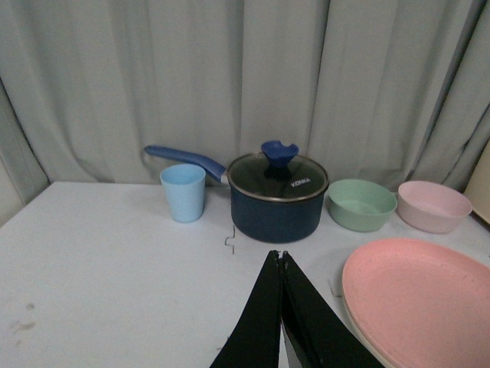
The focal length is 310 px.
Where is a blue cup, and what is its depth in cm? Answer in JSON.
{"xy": [186, 199], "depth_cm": 51.0}
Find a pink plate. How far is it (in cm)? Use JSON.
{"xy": [417, 295], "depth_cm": 40.0}
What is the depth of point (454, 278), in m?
0.426
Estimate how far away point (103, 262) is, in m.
0.458
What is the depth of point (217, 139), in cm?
56.9
